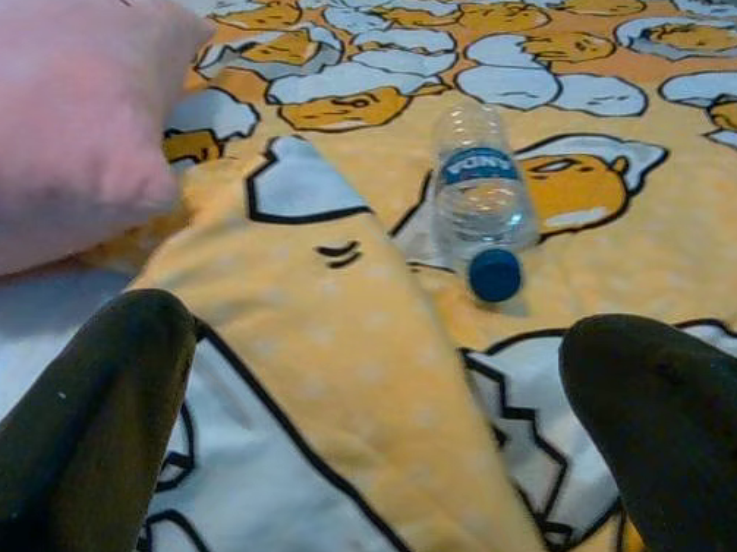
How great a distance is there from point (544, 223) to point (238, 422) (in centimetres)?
24.4

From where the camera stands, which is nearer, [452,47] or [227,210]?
[227,210]

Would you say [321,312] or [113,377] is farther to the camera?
[321,312]

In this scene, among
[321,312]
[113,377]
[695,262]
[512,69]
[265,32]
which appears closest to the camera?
[113,377]

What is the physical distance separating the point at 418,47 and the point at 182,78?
0.348 meters

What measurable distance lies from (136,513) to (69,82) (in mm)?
298

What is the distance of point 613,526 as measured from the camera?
277mm

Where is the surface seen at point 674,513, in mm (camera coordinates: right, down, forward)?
(39, 31, 79)

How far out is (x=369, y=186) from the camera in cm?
45.0

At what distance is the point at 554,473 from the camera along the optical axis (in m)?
0.280

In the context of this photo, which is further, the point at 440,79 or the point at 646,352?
the point at 440,79

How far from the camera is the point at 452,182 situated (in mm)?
374

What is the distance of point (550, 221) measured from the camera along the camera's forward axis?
1.325 feet

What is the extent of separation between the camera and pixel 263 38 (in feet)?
2.532

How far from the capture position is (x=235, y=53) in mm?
723

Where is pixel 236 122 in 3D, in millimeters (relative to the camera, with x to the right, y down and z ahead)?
(-125, -145, 556)

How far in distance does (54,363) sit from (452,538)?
213 millimetres

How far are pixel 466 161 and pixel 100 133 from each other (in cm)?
21.5

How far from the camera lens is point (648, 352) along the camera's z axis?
84mm

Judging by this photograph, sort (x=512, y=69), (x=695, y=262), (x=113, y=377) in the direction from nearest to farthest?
(x=113, y=377), (x=695, y=262), (x=512, y=69)

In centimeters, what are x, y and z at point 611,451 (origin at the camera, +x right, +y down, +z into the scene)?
(3.7, 2.7, 9.4)

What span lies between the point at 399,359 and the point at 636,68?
1.788 ft

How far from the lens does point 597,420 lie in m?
0.097
